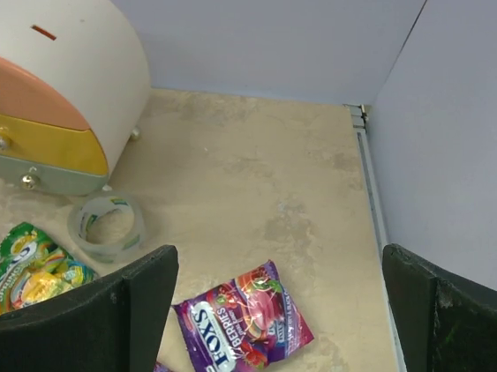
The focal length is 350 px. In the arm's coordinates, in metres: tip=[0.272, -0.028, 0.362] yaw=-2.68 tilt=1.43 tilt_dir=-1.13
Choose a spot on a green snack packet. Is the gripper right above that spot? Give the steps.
Green snack packet: at (35, 271)
Going straight down, the gripper lands at: (246, 358)
Offset right in the picture ≈ -0.264 m
Offset up in the picture ≈ 0.094 m
Picture right, in the arm's axes = (cos(yaw), sin(yaw)) = (cos(-2.68), sin(-2.68)) = (-0.895, -0.445)
Picture up, in the arm's axes = (-sin(yaw), cos(yaw)) = (0.445, -0.895)
Move = offset right × picture right + offset up × picture up = -0.264 × (-0.895, -0.445) + 0.094 × (0.445, -0.895) = (0.278, 0.033) m
New position = tip + move = (0.272, -0.028) + (0.278, 0.033) = (0.550, 0.005) m
Distance to move = √(0.278² + 0.033²) = 0.280 m
Lined up (within 0.02 m)? 0.280 ≥ 0.02, so no
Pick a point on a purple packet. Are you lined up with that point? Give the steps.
Purple packet: at (242, 326)
Going straight down, the gripper lands at: (246, 358)
Offset right in the picture ≈ -0.007 m
Offset up in the picture ≈ 0.038 m
Picture right, in the arm's axes = (cos(yaw), sin(yaw)) = (cos(-2.68), sin(-2.68)) = (-0.895, -0.445)
Picture up, in the arm's axes = (-sin(yaw), cos(yaw)) = (0.445, -0.895)
Move = offset right × picture right + offset up × picture up = -0.007 × (-0.895, -0.445) + 0.038 × (0.445, -0.895) = (0.023, -0.031) m
New position = tip + move = (0.272, -0.028) + (0.023, -0.031) = (0.295, -0.059) m
Distance to move = √(0.023² + (-0.031)²) = 0.039 m
Lined up (within 0.02 m)? 0.039 ≥ 0.02, so no
